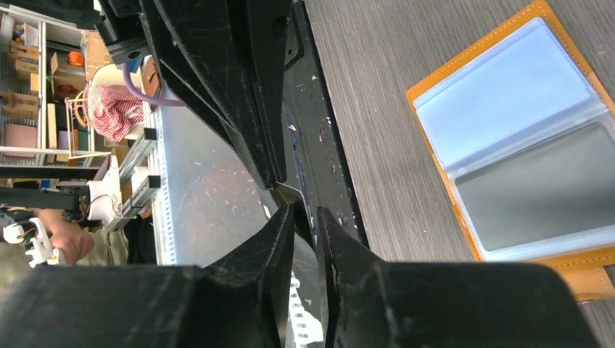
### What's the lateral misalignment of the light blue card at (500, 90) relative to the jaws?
5 inches right to line up with the light blue card at (500, 90).

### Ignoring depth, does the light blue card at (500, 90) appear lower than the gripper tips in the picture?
No.

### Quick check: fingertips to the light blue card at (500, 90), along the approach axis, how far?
4 inches in the pointing direction.

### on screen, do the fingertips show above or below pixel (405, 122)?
In the image, the fingertips are below pixel (405, 122).

